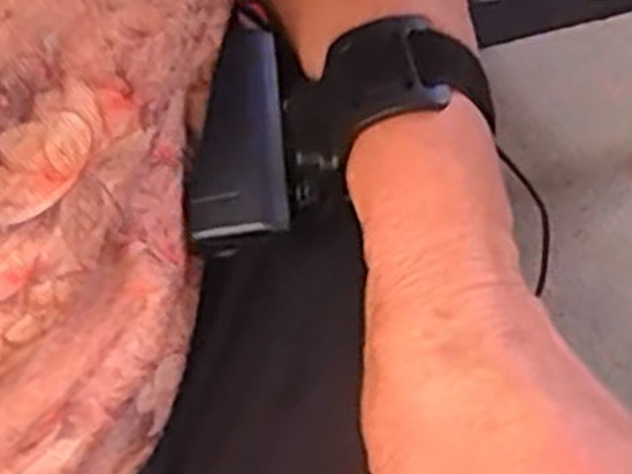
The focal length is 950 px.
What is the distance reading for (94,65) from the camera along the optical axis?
24.1 centimetres

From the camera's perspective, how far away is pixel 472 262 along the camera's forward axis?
0.267 m

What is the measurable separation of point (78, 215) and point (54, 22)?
0.165 ft

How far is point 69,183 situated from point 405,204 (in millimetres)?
89

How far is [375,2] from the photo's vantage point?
298mm

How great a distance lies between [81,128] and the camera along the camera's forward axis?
24.6 cm

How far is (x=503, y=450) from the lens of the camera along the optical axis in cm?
24.3

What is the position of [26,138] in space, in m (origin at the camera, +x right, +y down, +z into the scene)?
(-0.068, -0.024, 0.239)

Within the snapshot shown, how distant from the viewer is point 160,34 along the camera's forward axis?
0.254 meters

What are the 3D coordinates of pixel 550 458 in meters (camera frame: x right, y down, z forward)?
(0.060, 0.057, 0.239)

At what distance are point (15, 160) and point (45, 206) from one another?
14mm

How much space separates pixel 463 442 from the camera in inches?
9.79

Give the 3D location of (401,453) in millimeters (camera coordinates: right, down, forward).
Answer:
(24, 58, 259)

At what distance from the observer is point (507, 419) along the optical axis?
24.4 cm

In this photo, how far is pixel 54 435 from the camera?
256mm
